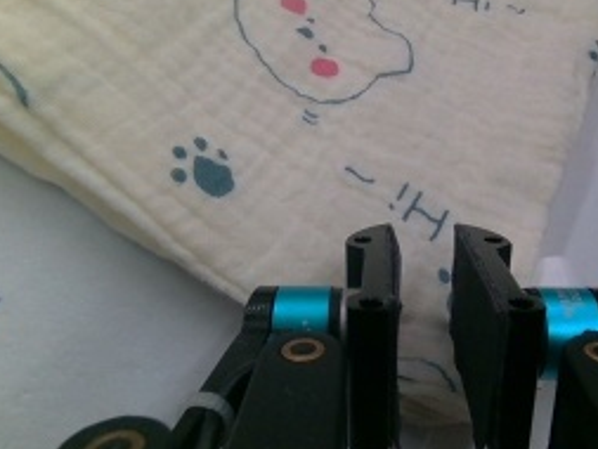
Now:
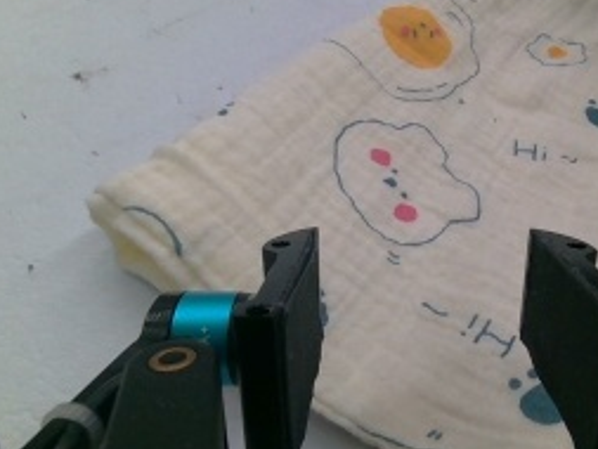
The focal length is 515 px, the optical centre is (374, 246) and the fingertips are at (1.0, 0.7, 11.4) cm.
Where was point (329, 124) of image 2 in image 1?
out of view
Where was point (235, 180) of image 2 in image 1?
[101, 17]
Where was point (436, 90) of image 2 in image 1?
out of view
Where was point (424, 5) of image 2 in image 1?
out of view
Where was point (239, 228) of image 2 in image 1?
[110, 74]
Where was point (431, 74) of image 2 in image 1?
out of view
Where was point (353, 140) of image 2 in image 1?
out of view
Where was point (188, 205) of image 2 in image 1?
[35, 44]
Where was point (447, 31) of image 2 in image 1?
out of view
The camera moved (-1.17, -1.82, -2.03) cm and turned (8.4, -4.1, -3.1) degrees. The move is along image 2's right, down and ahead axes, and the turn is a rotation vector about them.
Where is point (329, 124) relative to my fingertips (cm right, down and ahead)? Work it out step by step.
Match in image 1: out of view, so can't triangulate
Depth ≈ 17.8 cm
Right of the camera = (x - centre x) · depth / focal length = (329 - 374) · 17.8 / 515 = -1.6 cm
Down from the camera = (y - centre y) · depth / focal length = (124 - 246) · 17.8 / 515 = -4.2 cm
From the fingertips = (right, down, depth) - fingertips = (-1.6, -4.2, 17.8) - (1.0, 0.7, 11.4) = (-2.6, -4.9, 6.4) cm
Between the fingers? no
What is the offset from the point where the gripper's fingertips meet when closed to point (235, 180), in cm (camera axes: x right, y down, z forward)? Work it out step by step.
Match in image 1: (101, 17)
Lens distortion: small
Without the rotation = (101, 17) rotated by (-8.4, 4.1, 3.1) degrees = (169, 96)
Parallax in y = 96 - 180 = -84 px
Pixels from centre = 96 - 246 = -150 px
Depth = (focal length · move down - pixels from centre · move ahead) / parallax = (515 · (-1.82) - (-150) · (-2.03)) / (-84) = (-937.3 - 304.5) / (-84) = -1241.8 / (-84) = 14.8 cm
Right of the camera = (x - centre x) · depth / focal length = (235 - 374) · 14.8 / 515 = -4.0 cm
Down from the camera = (y - centre y) · depth / focal length = (180 - 246) · 14.8 / 515 = -1.9 cm
From the fingertips = (right, down, depth) - fingertips = (-4.0, -1.9, 14.8) - (1.0, 0.7, 11.4) = (-5.0, -2.6, 3.4) cm
Between the fingers? no
